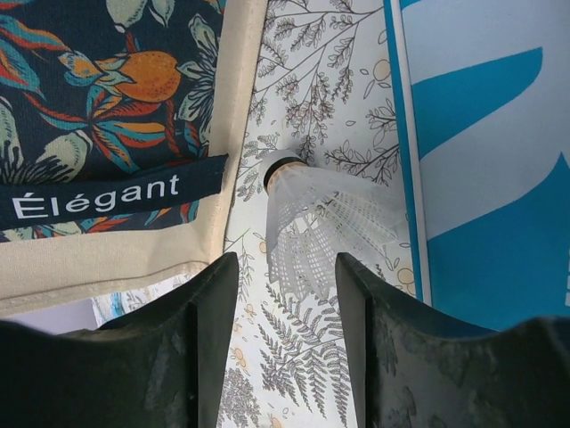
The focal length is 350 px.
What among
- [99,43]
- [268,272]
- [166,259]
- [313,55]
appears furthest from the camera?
[166,259]

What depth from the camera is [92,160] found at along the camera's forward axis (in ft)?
0.593

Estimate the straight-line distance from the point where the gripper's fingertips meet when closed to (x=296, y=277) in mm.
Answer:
73

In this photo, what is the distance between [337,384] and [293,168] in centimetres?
13.2

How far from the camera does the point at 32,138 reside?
161mm

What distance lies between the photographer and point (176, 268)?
27.6cm

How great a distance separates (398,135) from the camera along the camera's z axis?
139mm

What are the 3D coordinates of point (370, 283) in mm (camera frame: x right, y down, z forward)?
(25, 20, 105)

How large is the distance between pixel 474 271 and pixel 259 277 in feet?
0.509

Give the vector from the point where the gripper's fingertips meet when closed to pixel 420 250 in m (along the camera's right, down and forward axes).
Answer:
(0.053, -0.007, -0.013)

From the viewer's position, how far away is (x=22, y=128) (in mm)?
156

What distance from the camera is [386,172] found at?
0.526 feet

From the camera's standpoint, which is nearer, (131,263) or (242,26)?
(242,26)

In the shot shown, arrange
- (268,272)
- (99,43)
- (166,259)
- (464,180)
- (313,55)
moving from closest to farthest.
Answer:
(464,180), (99,43), (313,55), (268,272), (166,259)

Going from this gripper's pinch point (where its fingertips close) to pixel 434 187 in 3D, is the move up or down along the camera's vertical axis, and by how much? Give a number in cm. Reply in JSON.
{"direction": "up", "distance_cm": 3.1}

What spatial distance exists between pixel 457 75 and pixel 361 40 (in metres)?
0.058

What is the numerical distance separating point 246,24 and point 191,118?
0.063m

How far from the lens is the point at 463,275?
0.125 m

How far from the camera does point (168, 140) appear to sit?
0.202m

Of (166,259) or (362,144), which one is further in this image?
(166,259)

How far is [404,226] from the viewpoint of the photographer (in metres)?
0.158

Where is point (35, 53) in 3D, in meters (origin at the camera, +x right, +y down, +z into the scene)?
(-0.105, -0.068, 0.143)

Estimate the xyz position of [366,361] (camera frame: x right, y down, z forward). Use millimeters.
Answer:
(20, 37, 90)

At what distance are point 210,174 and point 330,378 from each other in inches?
5.88

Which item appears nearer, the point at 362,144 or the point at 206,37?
the point at 362,144

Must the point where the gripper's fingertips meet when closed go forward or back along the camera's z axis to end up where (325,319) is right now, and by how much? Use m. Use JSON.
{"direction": "forward", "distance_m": 0.057}

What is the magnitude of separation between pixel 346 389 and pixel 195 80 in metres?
0.197
